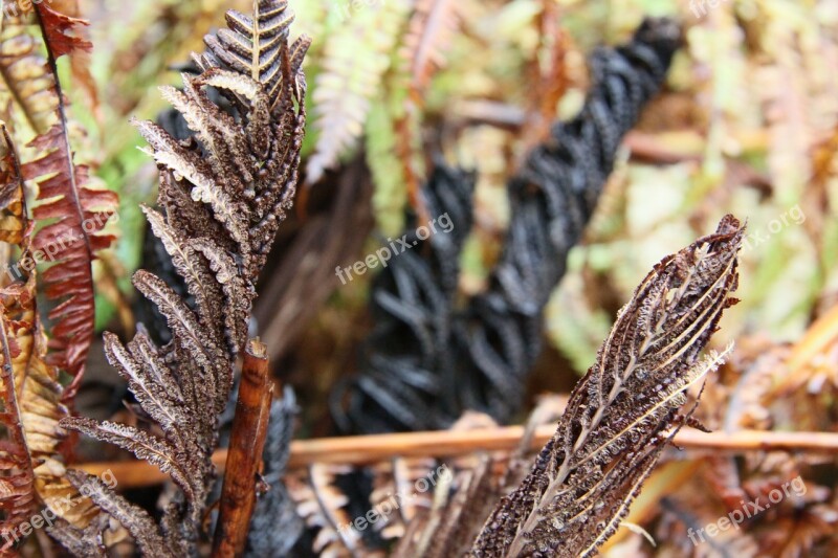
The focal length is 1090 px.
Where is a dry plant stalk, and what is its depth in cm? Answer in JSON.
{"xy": [244, 452], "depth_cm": 35.6}
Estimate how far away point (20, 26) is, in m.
0.402
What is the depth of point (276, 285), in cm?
55.0
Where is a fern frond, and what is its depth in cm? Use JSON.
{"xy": [69, 244], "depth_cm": 38.6}
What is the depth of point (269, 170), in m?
0.345
